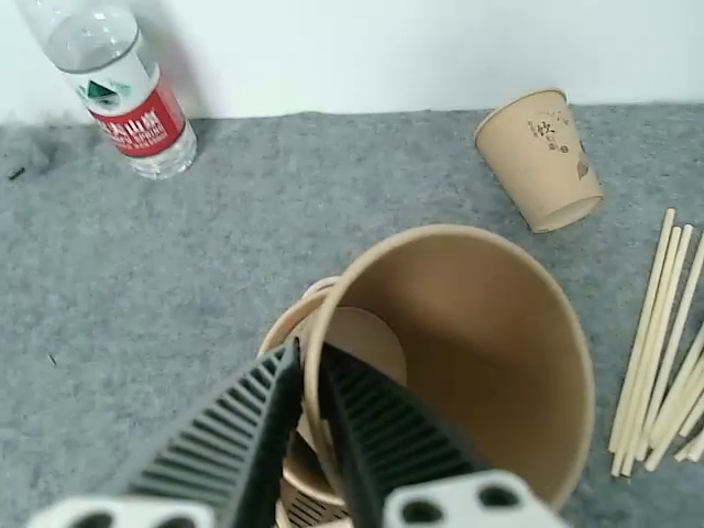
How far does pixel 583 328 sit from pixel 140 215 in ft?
1.148

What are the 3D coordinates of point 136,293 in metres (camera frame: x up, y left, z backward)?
(-0.026, 0.156, -0.385)

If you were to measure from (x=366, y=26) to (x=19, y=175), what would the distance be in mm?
322

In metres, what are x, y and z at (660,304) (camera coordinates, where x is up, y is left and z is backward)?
(-0.030, -0.216, -0.338)

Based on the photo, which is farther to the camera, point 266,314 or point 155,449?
point 266,314

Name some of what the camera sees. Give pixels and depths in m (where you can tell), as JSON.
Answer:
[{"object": "held cup", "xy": [484, 363], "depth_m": 0.167}, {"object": "water bottle", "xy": [110, 81]}]

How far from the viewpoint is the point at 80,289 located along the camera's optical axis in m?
0.392

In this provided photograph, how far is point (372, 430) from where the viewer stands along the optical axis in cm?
9.5

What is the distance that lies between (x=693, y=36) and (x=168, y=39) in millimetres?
403

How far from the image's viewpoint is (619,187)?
38.3 centimetres

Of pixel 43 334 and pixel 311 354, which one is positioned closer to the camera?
pixel 311 354

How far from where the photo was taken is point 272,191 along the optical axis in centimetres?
41.4

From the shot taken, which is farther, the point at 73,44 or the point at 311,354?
the point at 73,44

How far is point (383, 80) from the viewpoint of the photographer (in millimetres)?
432

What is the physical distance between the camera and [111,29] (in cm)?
34.9

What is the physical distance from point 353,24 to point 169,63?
0.162m

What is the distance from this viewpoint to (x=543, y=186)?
0.358m

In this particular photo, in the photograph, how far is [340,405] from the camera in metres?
0.104
